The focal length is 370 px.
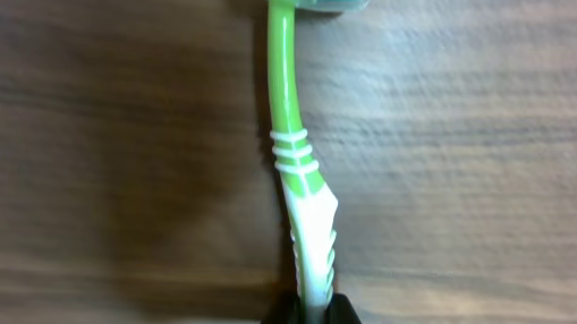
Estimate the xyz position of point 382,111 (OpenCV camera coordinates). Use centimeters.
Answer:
(2.3, -1.2, 8.9)

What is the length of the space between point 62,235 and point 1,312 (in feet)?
0.083

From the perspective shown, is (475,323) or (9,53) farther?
(475,323)

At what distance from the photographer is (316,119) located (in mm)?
88

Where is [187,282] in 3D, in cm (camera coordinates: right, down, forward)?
(-2.5, 3.1, 9.4)

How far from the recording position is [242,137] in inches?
3.46

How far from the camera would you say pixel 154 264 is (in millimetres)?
92

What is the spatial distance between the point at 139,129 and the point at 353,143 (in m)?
0.050

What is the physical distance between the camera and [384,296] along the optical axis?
9.9cm

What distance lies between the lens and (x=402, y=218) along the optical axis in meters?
0.095

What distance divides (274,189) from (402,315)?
2.07 inches

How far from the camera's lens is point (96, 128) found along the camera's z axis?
85 millimetres

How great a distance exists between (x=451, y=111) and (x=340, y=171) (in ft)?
0.104

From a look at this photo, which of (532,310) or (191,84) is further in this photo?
(532,310)

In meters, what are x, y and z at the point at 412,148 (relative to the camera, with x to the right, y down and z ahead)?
(0.031, -0.003, 0.092)

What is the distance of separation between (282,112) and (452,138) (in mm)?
45

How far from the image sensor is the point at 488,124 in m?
0.092

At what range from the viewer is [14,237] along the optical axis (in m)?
0.088

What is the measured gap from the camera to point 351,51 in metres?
0.086

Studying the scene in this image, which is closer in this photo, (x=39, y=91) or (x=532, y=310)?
(x=39, y=91)

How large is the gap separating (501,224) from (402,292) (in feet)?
0.109
